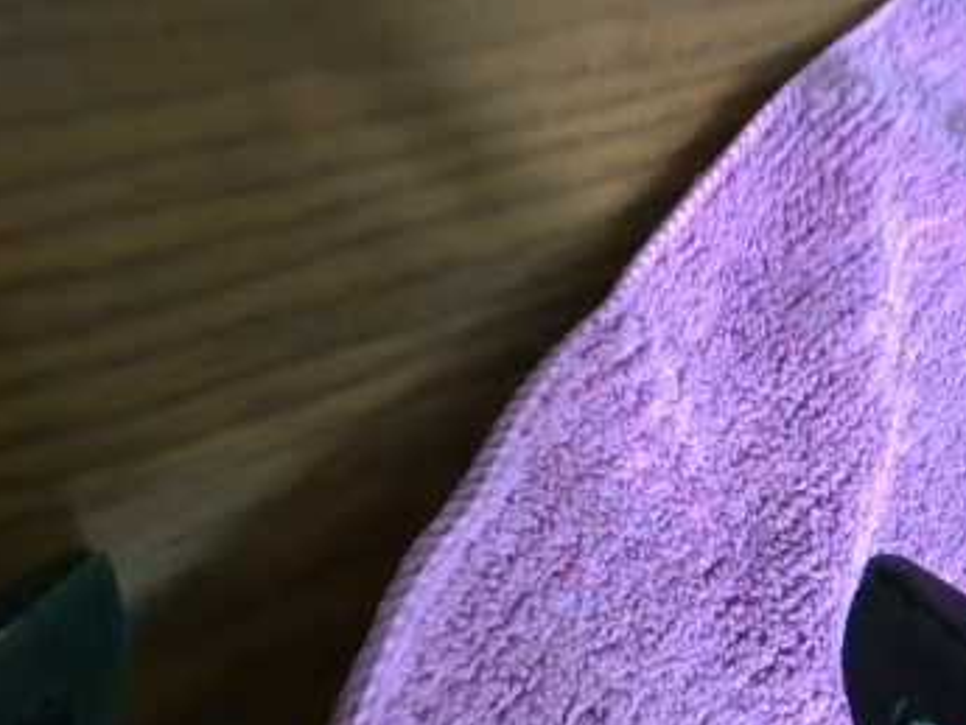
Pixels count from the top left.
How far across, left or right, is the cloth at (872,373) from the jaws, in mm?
The lateral move that lines the hand up with the cloth at (872,373) is 75 mm right.
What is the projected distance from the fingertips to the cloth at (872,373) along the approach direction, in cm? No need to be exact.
The gripper's remaining advance to be level with the cloth at (872,373) is 7 cm.
